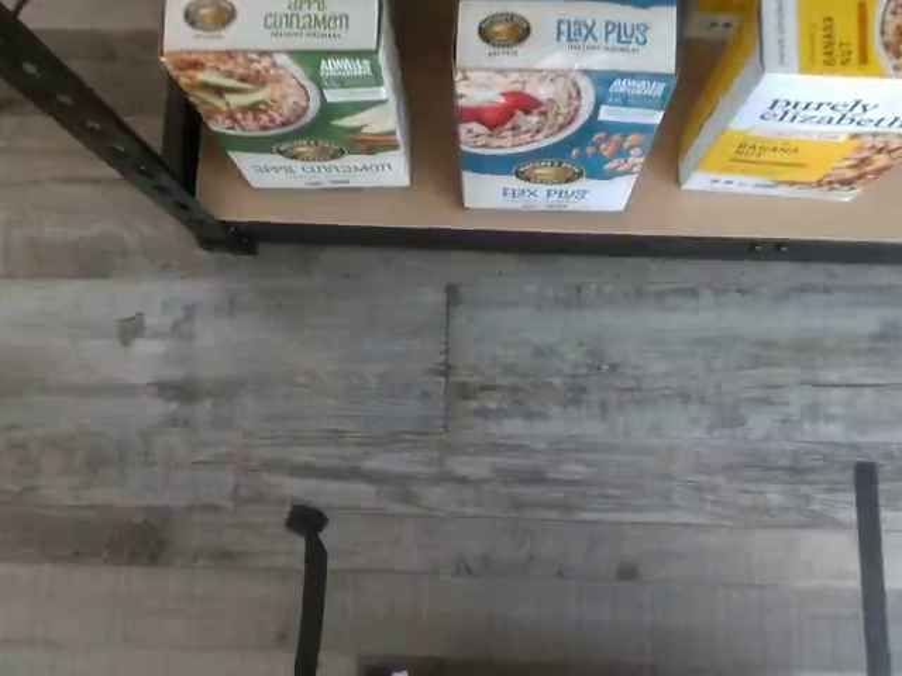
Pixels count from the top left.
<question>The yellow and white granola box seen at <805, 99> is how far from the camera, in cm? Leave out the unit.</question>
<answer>50.1</answer>
